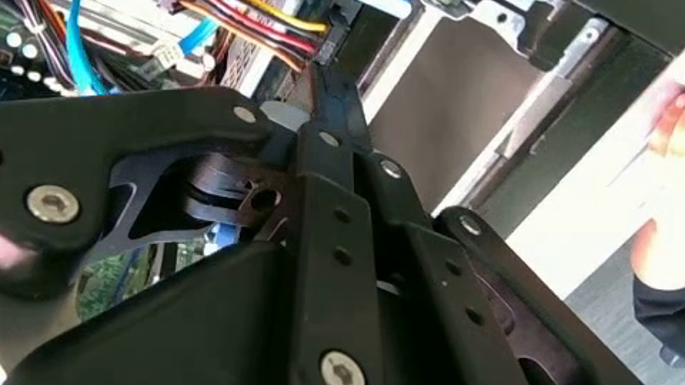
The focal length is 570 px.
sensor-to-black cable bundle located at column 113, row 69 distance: 272 millimeters
